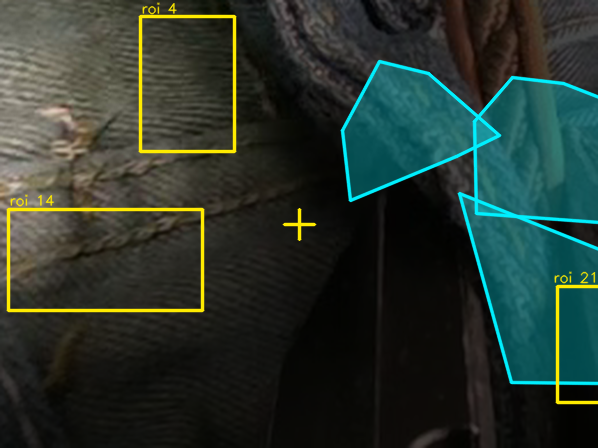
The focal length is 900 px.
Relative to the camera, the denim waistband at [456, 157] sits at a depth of 6.8 centimetres.
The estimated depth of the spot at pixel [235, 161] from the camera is 10.0 centimetres.
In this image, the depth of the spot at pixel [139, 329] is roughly 9.0 centimetres.
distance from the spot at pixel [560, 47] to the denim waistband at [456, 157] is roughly 6.6 centimetres
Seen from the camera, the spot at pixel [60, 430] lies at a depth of 8.3 centimetres.
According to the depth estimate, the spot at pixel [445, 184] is 6.7 centimetres from the camera.
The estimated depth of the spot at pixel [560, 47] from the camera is 12.6 centimetres.
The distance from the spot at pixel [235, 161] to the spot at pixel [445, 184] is 3.8 centimetres.
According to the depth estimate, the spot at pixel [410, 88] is 7.3 centimetres from the camera.
